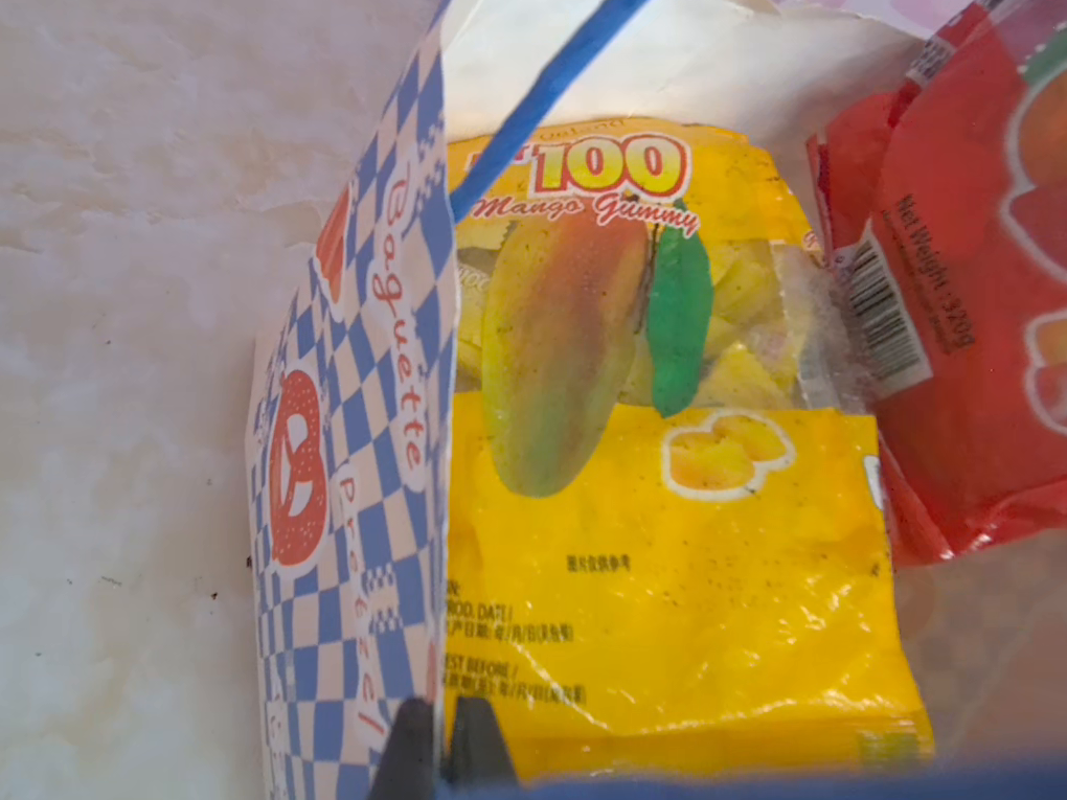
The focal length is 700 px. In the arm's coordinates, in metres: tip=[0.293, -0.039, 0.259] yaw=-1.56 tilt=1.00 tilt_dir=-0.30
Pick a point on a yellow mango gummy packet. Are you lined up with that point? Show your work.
Yellow mango gummy packet: pixel (670, 625)
Going straight down, the gripper lands at: (436, 740)
Error right in the image ≈ 0.072 m
Error up in the image ≈ 0.018 m
Image right, in the arm's axes = (cos(yaw), sin(yaw)) = (cos(-1.56), sin(-1.56)) = (0.011, -1.000)
Image up, in the arm's axes = (-sin(yaw), cos(yaw)) = (1.000, 0.011)
Move = error right · image right + error up · image up = 0.072 · (0.011, -1.000) + 0.018 · (1.000, 0.011) = (0.019, -0.072) m
Target = tip + move = (0.293, -0.039) + (0.019, -0.072) = (0.312, -0.111) m
Length of the move = √(0.019² + (-0.072)²) = 0.074 m
Lined up (within 0.02 m)? 0.074 ≥ 0.02, so no
